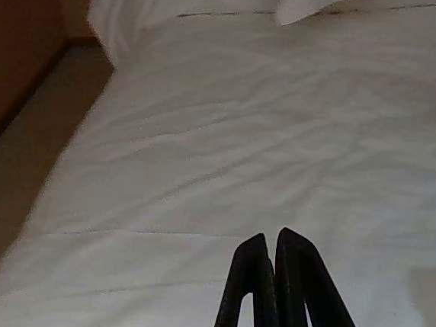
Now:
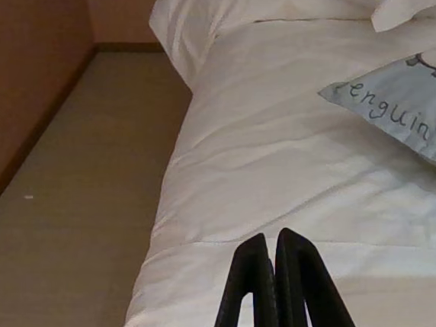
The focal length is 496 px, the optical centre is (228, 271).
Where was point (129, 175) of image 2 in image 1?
hidden
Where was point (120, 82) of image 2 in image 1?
[86, 77]
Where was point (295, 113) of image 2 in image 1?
[186, 106]
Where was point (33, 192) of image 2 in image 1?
out of view
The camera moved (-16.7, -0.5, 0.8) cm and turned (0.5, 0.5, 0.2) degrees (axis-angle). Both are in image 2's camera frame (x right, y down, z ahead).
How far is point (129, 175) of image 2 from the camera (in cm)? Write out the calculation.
Same point in image 1: hidden, so can't triangulate
Depth: about 163.2 cm
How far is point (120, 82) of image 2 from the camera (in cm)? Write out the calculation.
Same point in image 1: (86, 77)
Lens distortion: small
With the camera's turn undone = (86, 77) rotated by (-0.5, -0.5, -0.2) degrees = (81, 82)
Shift in x = 81 - 120 = -39 px
Pixels from centre = 81 - 228 = -147 px
Depth = (focal length * move right - pixels from centre * move ahead) / shift = (496 * (-16.7) - (-147) * 0.8) / (-39) = (-8283.2 - (-117.6)) / (-39) = -8165.6 / (-39) = 209.4 cm
